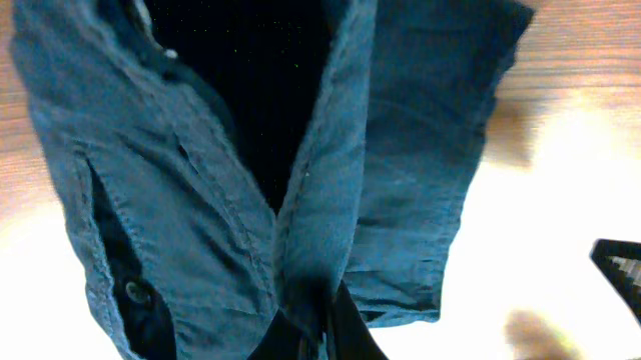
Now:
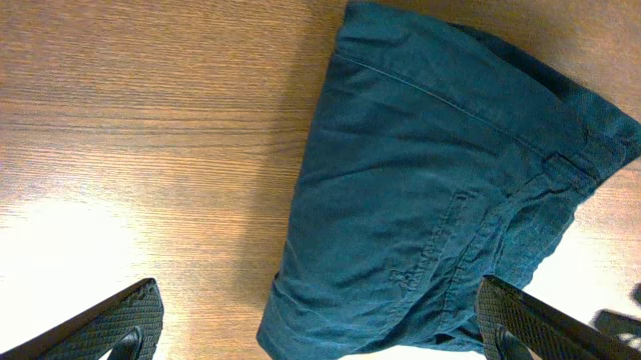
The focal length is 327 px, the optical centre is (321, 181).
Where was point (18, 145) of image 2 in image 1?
out of view
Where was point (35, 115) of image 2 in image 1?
out of view
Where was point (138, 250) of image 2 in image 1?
[22, 267]
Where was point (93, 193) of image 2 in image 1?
out of view
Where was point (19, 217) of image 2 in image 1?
out of view
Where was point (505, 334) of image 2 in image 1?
on the gripper
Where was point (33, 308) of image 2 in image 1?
out of view
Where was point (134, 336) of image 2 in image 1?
on the gripper
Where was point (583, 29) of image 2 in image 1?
out of view
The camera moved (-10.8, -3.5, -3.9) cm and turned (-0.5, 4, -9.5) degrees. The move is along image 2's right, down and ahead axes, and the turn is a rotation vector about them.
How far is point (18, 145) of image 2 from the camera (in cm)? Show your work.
In image 1: out of view, so can't triangulate
Depth by eye ≈ 24.0 cm
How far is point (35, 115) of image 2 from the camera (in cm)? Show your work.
In image 1: out of view, so can't triangulate
Depth by eye ≈ 23.5 cm
